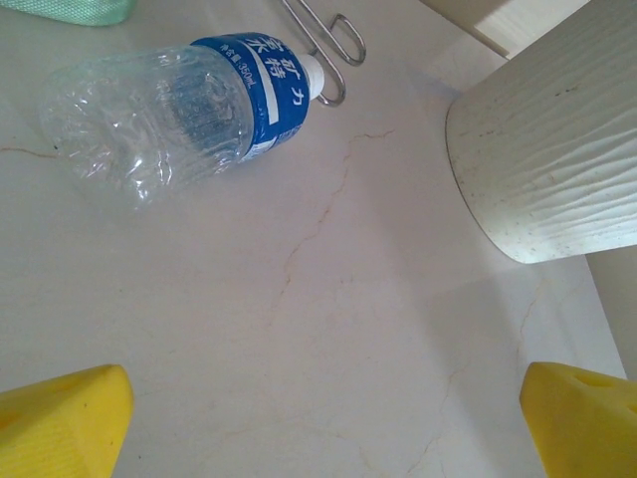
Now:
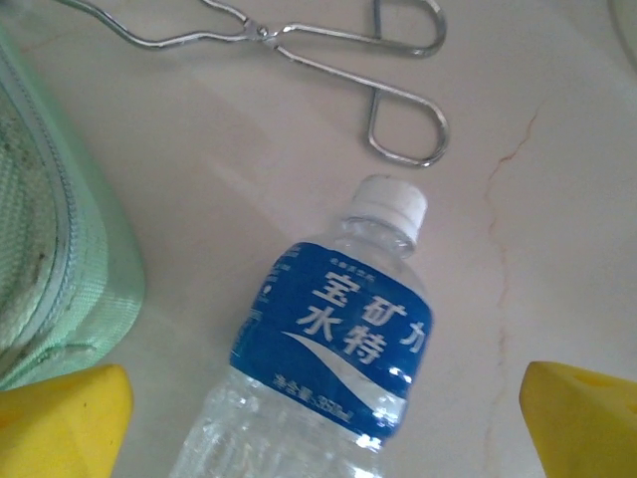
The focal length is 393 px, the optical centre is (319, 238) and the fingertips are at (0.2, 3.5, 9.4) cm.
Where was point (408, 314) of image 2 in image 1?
[300, 80]
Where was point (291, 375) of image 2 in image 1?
[232, 48]
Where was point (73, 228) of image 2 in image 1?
out of view
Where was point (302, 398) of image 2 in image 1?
[232, 59]
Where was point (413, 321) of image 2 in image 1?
[301, 88]
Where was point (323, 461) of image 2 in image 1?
[228, 87]
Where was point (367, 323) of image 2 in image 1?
[281, 63]
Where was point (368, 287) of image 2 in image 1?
[287, 54]
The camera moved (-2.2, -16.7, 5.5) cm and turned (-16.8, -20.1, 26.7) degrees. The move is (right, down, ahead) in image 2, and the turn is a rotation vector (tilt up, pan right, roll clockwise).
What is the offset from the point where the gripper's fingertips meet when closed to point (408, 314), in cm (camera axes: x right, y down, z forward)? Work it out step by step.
In image 1: (300, 80)
Lens distortion: small
Without the rotation = (300, 80) rotated by (16.8, 20.1, -26.7) degrees = (331, -78)
Parallax in y = -78 − 314 = -392 px
Pixels from centre = -78 − 238 = -316 px
Depth = (focal length × move down − pixels from centre × move ahead) / parallax = (393 × (-16.7) − (-316) × 5.5) / (-392) = (-6563.1 − (-1738)) / (-392) = -4825.1 / (-392) = 12.3 cm
Right of the camera = (x − centre x) × depth / focal length = (408 − 319) × 12.3 / 393 = 2.8 cm
Down from the camera = (y − centre y) × depth / focal length = (314 − 238) × 12.3 / 393 = 2.4 cm
Offset = (right, down, depth) − fingertips = (2.8, 2.4, 12.3) − (0.2, 3.5, 9.4) = (2.6, -1.1, 2.9) cm
Between the fingers? no
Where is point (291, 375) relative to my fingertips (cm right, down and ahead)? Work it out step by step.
In image 1: (232, 48)
Lens distortion: small
Without the rotation = (232, 48) rotated by (16.8, 20.1, -26.7) degrees = (249, -61)
Parallax in y = -61 − 375 = -436 px
Pixels from centre = -61 − 238 = -299 px
Depth = (focal length × move down − pixels from centre × move ahead) / parallax = (393 × (-16.7) − (-299) × 5.5) / (-436) = (-6563.1 − (-1644.5)) / (-436) = -4918.6 / (-436) = 11.3 cm
Right of the camera = (x − centre x) × depth / focal length = (291 − 319) × 11.3 / 393 = -0.8 cm
Down from the camera = (y − centre y) × depth / focal length = (375 − 238) × 11.3 / 393 = 3.9 cm
Offset = (right, down, depth) − fingertips = (-0.8, 3.9, 11.3) − (0.2, 3.5, 9.4) = (-1.0, 0.4, 1.9) cm
Between the fingers? no
